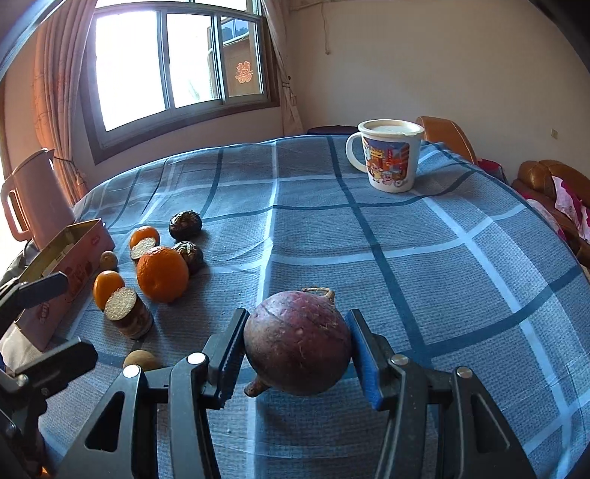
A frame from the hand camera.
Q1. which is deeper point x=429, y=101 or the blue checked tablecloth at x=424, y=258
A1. The more distant is point x=429, y=101.

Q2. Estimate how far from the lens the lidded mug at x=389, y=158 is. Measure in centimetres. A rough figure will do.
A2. Its depth is about 29 cm.

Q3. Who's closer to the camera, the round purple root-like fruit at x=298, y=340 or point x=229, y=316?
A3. Going with the round purple root-like fruit at x=298, y=340.

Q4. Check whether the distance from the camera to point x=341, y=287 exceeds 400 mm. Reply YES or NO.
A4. NO

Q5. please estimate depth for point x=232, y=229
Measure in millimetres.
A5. The camera is 264 mm from point x=232, y=229.

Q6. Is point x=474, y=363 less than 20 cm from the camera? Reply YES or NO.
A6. YES

